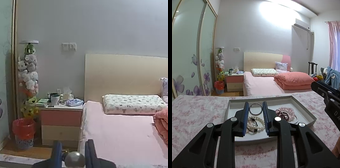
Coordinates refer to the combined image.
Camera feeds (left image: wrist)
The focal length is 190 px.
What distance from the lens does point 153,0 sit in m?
2.167

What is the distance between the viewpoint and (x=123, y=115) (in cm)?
180.7

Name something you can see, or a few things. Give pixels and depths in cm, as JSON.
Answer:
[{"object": "round silver bead", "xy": [74, 161], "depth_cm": 11.0}]

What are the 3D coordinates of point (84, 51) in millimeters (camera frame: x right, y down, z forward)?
(7, -384, 2267)

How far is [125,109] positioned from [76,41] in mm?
991

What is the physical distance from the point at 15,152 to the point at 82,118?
80.1cm

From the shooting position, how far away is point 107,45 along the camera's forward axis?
2.248 meters

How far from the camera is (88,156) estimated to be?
0.100 metres

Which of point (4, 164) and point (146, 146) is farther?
point (146, 146)

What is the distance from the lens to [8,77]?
2.166 metres

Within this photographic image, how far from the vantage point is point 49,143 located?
205.5 centimetres

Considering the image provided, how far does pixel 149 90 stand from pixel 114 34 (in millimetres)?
772

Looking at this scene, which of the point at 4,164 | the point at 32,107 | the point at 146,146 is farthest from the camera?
the point at 32,107

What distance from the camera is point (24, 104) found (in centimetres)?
219.9

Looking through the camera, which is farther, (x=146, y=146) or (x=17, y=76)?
(x=17, y=76)

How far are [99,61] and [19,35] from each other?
1.036m

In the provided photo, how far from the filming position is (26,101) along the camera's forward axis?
2140mm

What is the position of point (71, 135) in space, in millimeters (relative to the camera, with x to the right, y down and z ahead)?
(-128, 546, 2022)
